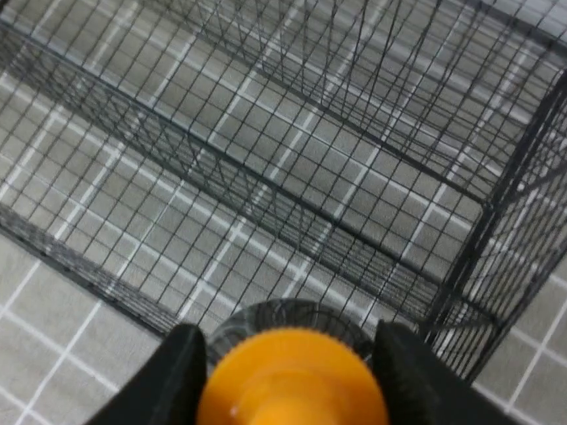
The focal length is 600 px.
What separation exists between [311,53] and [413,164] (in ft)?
0.35

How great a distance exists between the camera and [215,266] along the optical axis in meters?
0.40

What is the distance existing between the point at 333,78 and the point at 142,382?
35.2 cm

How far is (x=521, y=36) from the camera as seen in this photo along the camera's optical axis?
41.3 cm

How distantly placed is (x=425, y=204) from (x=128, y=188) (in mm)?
206

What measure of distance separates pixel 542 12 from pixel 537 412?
0.864 ft

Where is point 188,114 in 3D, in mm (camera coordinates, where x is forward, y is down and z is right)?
(423, -70, -67)

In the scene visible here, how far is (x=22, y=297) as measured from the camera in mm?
412

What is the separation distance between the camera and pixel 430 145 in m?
0.41

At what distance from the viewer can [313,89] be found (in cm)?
41.9

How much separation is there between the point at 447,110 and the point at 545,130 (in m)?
0.06

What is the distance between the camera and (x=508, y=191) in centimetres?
39.8

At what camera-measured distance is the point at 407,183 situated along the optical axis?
0.40m

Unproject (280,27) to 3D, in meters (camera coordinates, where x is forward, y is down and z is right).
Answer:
(0.425, -0.132, -0.002)

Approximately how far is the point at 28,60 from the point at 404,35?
273 mm

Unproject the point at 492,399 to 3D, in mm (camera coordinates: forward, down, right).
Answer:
(378, 117, 130)

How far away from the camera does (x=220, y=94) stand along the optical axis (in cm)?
42.3

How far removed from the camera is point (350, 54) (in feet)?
1.37
